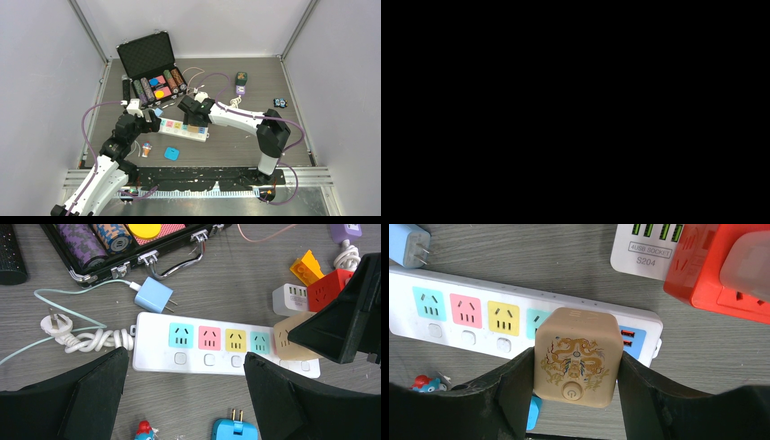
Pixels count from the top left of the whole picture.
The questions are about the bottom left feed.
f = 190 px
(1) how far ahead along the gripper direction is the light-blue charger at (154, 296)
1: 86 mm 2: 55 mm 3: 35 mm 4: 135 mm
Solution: 4: 135 mm
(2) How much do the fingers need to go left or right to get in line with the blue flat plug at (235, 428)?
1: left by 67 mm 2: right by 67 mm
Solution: 2: right by 67 mm
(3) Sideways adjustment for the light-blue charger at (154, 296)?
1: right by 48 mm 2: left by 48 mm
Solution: 2: left by 48 mm
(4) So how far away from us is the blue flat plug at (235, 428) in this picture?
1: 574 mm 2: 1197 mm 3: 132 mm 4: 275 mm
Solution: 4: 275 mm
